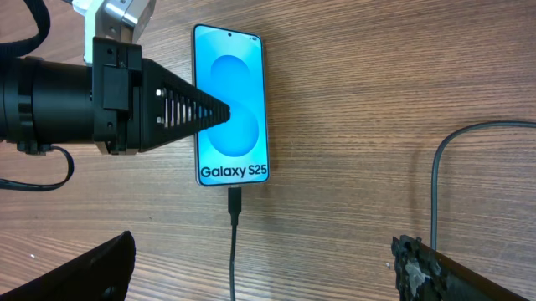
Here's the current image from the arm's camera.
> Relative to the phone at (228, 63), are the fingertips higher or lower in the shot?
The fingertips are lower in the shot.
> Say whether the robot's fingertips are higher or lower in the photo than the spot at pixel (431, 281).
In the photo, the robot's fingertips appear higher than the spot at pixel (431, 281).
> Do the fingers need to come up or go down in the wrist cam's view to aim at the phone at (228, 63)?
Nudge it up.
